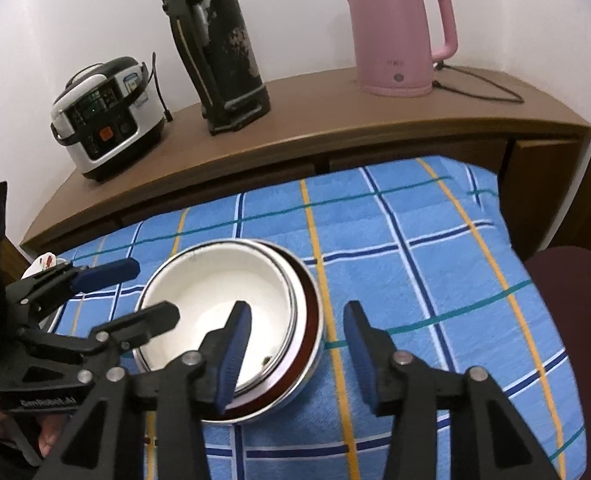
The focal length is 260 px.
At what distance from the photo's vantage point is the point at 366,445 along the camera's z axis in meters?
0.126

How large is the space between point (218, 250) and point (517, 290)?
0.243 metres

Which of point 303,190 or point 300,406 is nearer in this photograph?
point 300,406

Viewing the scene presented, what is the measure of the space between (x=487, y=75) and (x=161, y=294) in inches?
33.08

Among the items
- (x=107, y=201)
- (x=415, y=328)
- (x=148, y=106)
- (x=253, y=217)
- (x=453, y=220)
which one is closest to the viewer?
(x=415, y=328)

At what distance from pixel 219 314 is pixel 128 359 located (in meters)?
0.130

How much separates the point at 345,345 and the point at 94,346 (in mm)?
161

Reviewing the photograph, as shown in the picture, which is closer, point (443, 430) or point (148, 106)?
point (443, 430)

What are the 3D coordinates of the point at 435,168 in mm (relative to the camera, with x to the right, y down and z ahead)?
(175, -90, 287)

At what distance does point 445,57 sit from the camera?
1.053ft

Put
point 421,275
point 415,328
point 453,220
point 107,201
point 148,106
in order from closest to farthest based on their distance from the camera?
point 415,328
point 421,275
point 453,220
point 107,201
point 148,106

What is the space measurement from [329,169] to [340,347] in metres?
0.242

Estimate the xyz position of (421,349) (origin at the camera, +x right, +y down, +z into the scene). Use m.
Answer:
(0.091, 0.079, 0.162)

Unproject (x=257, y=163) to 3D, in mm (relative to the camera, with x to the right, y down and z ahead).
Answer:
(-49, -99, 328)

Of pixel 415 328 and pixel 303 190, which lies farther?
pixel 303 190

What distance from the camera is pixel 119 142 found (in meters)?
0.355

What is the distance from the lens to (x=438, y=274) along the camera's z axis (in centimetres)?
19.9

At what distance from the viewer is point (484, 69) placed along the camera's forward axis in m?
0.522

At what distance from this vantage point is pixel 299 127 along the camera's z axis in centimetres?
33.3

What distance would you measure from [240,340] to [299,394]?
3.84 inches

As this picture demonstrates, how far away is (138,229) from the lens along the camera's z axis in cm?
32.7

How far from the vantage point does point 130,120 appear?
35.3cm

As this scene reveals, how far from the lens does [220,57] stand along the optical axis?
0.970 ft
